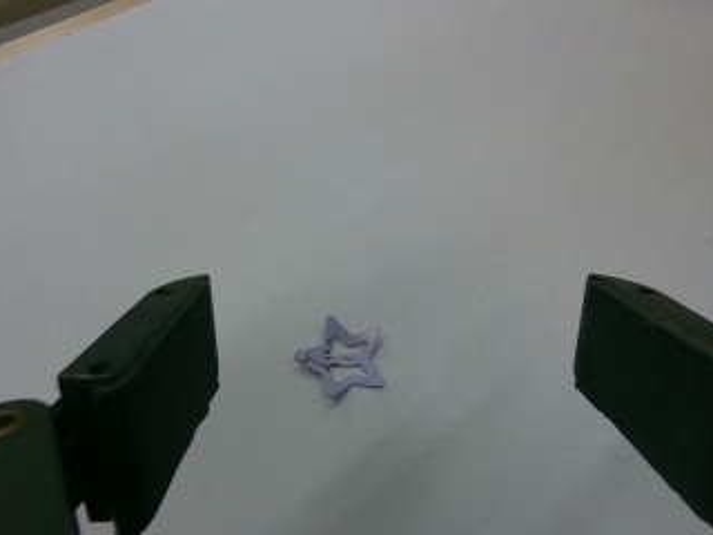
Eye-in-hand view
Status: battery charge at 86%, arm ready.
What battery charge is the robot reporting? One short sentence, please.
The battery charge is reported as 86%.

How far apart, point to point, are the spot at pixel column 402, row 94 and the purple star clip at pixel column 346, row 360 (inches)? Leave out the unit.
6.6

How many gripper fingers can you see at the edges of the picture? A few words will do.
Two gripper fingers

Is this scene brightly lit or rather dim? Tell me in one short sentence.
The lighting is rather dim, with soft shadows on the surface.

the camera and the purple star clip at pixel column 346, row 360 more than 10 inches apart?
No

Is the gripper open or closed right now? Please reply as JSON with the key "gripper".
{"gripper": "open"}

